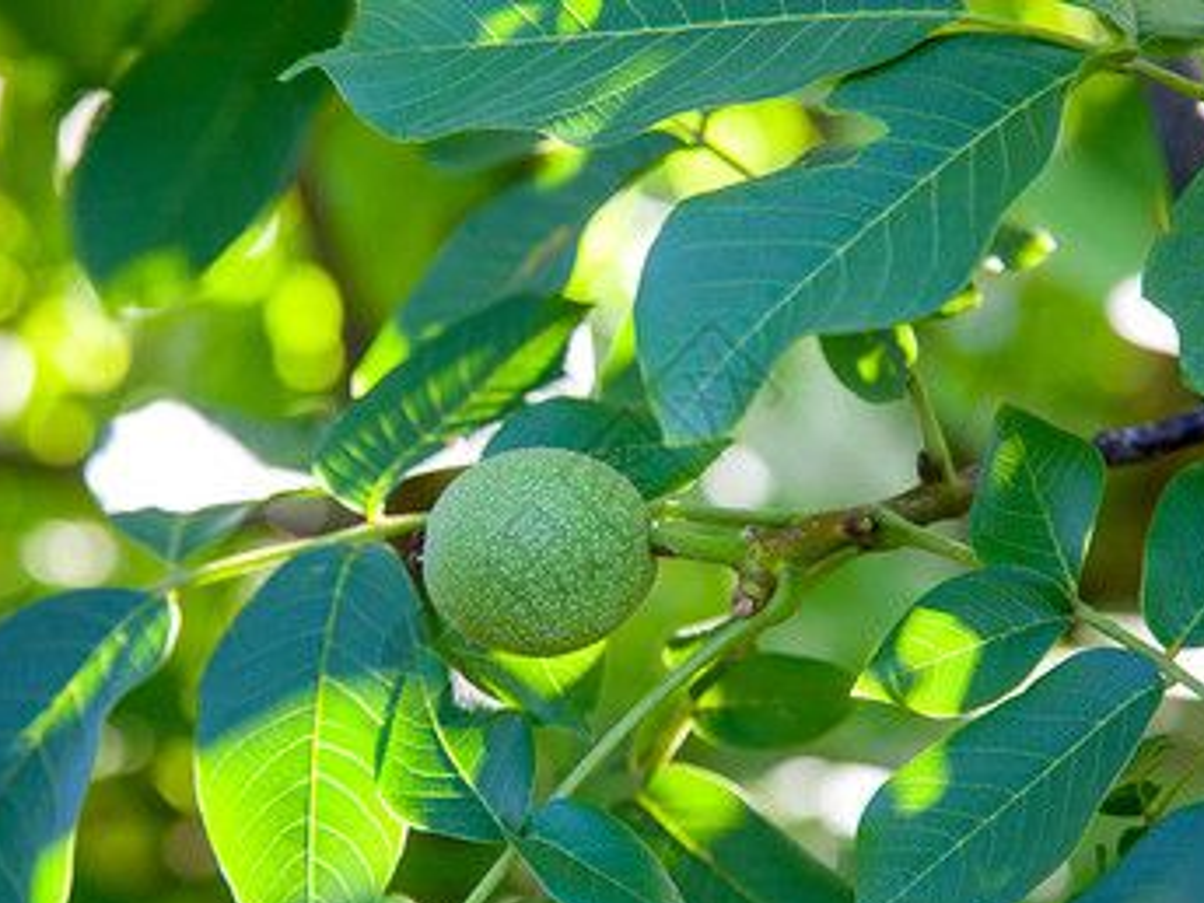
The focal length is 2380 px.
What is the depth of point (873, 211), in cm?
42.0
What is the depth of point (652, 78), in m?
0.43
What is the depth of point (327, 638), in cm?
48.0
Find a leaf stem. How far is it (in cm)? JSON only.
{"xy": [617, 740], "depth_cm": 45.6}
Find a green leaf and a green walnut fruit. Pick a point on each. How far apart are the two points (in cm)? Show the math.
Green leaf: pixel (848, 225), depth ≈ 41.8 cm
Green walnut fruit: pixel (537, 551), depth ≈ 45.3 cm
Gap in the image plane ≈ 8.0 cm
Depth gap = 45.3 - 41.8 = 3.5 cm
Distance = √(gap in the image plane² + depth gap²) = √(8.0² + 3.5²) = 8.7 cm
